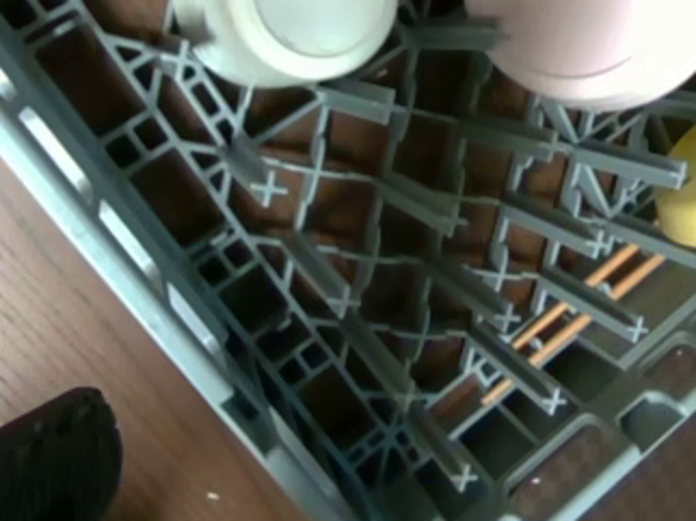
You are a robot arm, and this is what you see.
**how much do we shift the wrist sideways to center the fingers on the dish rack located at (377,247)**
Left: 2.6 centimeters

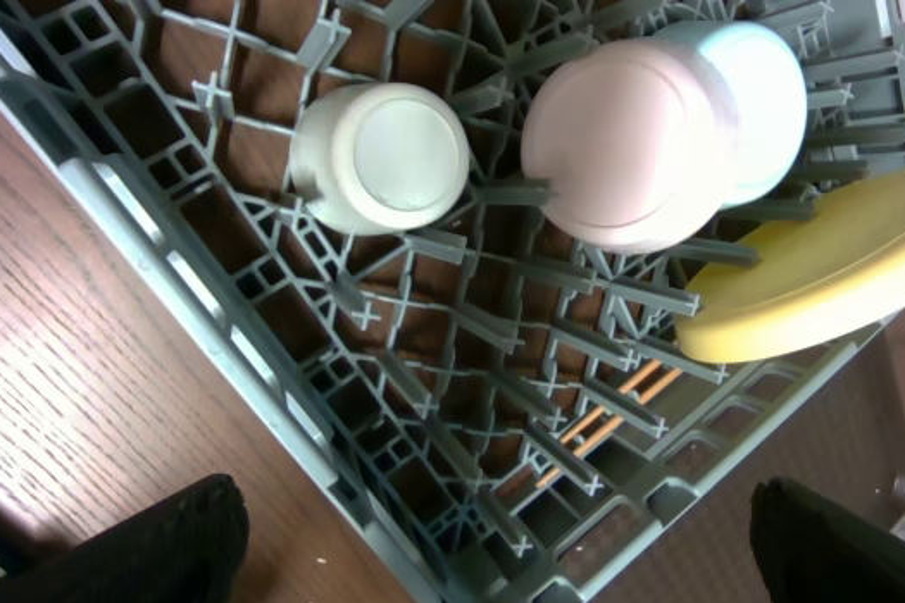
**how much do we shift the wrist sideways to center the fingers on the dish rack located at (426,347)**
Left: 4.2 centimeters

